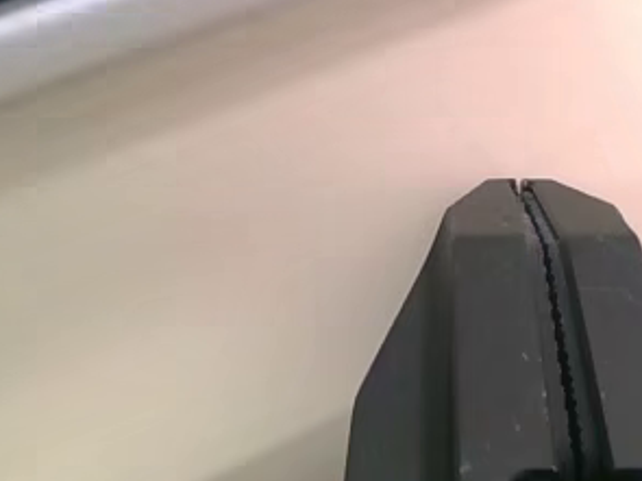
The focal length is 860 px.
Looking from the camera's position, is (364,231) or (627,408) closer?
(627,408)

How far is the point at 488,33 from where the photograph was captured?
10.0 cm

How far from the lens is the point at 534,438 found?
5.9 centimetres

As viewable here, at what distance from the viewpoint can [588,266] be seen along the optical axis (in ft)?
0.238

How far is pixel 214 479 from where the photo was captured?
104mm

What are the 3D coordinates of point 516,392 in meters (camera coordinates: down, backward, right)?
(0.011, -0.062, 0.014)

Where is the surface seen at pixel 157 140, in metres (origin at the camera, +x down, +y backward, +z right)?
(-0.011, -0.097, -0.018)

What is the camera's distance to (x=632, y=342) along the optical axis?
0.215ft

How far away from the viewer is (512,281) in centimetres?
7.2

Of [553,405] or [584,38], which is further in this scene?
[584,38]

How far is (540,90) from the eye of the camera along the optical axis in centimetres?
10.3

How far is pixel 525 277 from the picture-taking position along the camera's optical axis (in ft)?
0.239

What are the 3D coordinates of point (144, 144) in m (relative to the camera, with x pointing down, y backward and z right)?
(-0.011, -0.097, -0.019)

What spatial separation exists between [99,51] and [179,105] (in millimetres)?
12

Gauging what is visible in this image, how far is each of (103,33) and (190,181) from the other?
0.020 m

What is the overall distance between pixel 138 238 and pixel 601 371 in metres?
0.055

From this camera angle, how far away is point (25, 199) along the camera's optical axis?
0.097 m

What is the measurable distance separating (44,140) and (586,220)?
57mm

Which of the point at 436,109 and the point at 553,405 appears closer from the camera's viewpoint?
the point at 553,405

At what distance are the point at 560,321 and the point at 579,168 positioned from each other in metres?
0.040
